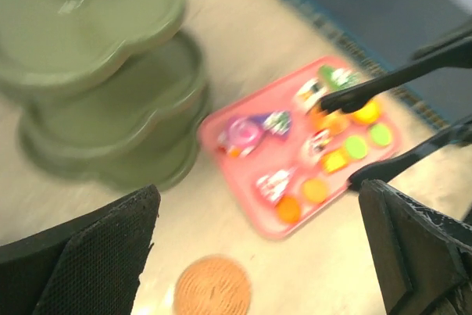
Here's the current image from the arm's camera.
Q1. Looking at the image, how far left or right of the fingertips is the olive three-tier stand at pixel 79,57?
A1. Left 6.5in.

